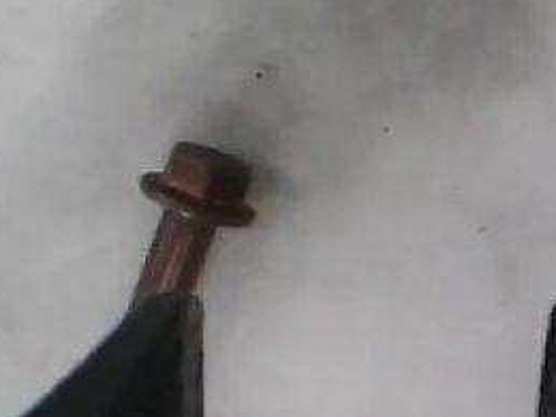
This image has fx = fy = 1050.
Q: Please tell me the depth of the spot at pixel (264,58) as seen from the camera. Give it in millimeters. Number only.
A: 189
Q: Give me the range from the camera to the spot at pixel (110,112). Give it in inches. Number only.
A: 7.6
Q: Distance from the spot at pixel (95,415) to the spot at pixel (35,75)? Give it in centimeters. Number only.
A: 11.4
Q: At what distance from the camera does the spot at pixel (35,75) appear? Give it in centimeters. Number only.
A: 19.4
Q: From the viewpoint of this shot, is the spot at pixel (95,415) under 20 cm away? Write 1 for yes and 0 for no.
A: 1
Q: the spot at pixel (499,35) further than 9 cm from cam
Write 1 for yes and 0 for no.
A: 1
